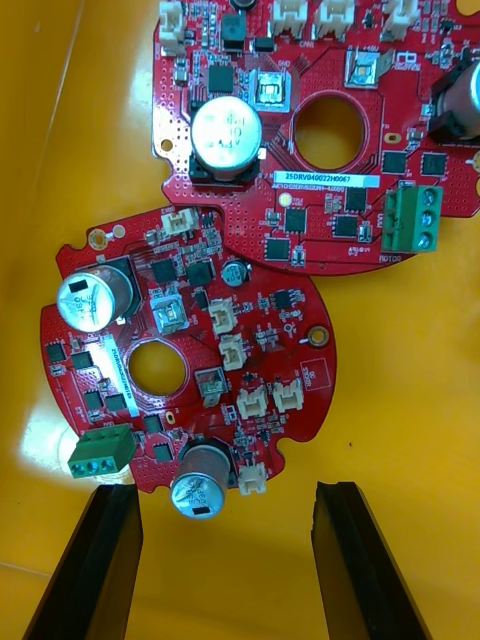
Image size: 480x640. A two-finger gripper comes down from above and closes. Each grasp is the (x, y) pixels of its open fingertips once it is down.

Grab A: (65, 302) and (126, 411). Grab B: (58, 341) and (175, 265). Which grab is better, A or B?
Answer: B

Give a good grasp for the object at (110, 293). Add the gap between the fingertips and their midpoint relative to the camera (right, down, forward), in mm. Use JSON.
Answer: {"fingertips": [[71, 232], [136, 350]], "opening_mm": 38, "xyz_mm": [-36, -5, 112]}

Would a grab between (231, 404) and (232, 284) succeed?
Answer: No

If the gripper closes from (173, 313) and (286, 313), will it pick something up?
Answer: Yes

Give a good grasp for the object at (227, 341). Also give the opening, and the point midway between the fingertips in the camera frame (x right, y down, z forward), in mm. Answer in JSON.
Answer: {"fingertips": [[181, 342], [277, 321]], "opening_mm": 29, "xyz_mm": [-1, 6, 113]}

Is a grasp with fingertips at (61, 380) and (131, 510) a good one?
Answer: Yes

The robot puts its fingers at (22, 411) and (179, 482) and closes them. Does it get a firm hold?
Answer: No

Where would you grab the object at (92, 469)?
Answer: [[92, 400], [119, 486]]

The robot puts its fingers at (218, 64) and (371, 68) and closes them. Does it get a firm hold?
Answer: No

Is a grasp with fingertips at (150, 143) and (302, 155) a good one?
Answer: Yes

